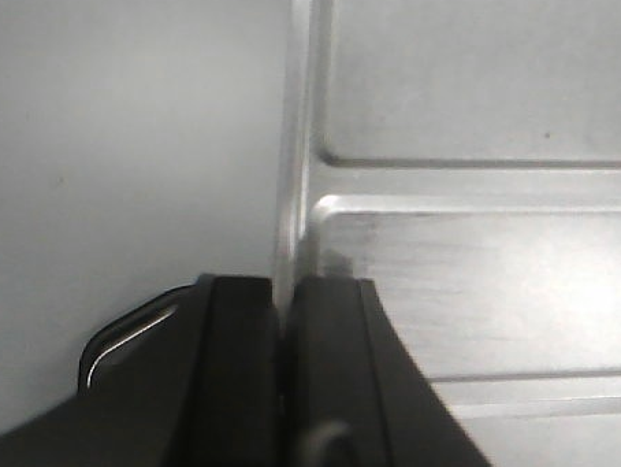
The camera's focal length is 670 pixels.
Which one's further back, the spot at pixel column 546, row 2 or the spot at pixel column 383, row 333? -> the spot at pixel column 546, row 2
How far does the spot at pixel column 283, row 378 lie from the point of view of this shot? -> 10.1 cm
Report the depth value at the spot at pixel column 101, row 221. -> 98.1 cm
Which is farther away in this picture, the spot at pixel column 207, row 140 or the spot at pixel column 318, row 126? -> the spot at pixel column 207, row 140
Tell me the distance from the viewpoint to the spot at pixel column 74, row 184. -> 95.9 cm
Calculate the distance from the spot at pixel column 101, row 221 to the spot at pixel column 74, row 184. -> 6.7 cm
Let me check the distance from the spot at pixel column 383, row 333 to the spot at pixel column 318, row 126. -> 5.1 cm
